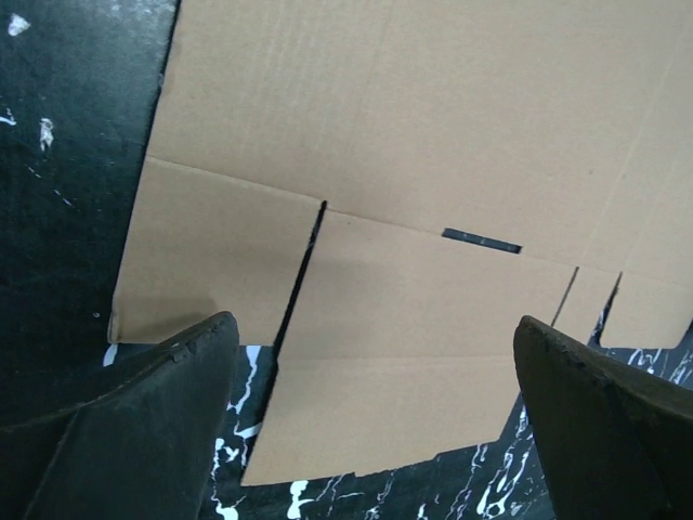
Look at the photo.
Operator: which one is more distant the surface at (688, 51) or the sheet located at (472, 130)
Robot: the surface at (688, 51)
Operator: Which object, the surface at (572, 479) or the surface at (661, 40), has more distance to the camera?
Robot: the surface at (661, 40)
Operator: For this image, determine the depth of the surface at (562, 314).
Robot: 11.1 in
